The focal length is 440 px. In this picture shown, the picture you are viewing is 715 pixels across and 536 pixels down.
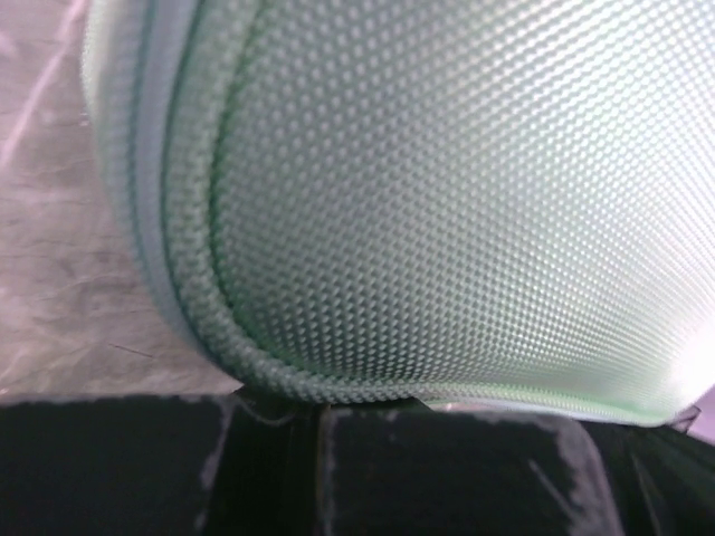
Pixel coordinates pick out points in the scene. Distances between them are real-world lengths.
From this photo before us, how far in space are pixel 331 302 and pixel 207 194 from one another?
0.026 meters

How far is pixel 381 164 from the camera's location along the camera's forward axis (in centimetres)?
6.6

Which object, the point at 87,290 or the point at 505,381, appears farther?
the point at 87,290

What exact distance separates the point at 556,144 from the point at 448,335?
0.038 metres

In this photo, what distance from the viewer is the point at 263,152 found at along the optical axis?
6.2 cm

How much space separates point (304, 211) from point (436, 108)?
0.083 ft

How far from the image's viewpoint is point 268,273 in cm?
7.0

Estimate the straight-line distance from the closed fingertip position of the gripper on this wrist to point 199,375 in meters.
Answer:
0.064

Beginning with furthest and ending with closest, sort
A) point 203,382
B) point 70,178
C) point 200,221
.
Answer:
1. point 203,382
2. point 70,178
3. point 200,221

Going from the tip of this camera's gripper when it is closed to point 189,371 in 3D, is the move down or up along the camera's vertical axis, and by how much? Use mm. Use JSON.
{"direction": "down", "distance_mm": 21}

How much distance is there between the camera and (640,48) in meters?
0.069

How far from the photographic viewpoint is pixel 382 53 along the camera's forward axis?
6.1 cm

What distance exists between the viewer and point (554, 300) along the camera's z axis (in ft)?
0.278

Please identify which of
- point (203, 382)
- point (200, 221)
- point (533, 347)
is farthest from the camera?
point (203, 382)

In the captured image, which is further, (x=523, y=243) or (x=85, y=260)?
(x=85, y=260)

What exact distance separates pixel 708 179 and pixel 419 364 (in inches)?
2.53

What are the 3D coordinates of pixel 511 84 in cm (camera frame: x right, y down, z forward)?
(2.4, -2.9, 6.7)

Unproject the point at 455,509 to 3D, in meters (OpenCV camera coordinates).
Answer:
(0.007, 0.016, 0.029)

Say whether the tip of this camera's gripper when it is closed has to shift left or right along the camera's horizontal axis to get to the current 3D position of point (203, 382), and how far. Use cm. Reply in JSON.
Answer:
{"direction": "left", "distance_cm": 5.5}

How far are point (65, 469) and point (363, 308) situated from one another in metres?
0.050

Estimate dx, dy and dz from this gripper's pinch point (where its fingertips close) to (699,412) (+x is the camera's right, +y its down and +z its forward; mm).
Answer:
(500, 186, 472)

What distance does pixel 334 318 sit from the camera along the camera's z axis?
0.245 feet

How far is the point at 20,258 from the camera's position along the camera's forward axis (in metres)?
0.122

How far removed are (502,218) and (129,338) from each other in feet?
0.431

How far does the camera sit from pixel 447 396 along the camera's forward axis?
0.293 feet

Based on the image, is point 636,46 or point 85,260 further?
point 85,260

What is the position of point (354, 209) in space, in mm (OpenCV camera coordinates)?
(0, -10, 68)
